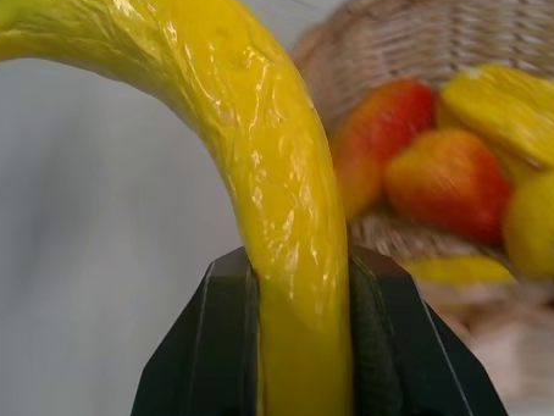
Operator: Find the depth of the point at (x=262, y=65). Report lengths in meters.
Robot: ~0.085 m
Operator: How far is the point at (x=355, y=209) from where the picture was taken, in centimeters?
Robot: ~25.2 cm
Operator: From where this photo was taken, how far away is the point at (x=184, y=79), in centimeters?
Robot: ~8.5 cm
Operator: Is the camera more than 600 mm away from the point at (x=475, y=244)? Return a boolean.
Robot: False
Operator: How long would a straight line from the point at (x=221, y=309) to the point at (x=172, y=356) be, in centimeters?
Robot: ~1.0 cm
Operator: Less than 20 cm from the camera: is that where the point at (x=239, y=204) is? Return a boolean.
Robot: True
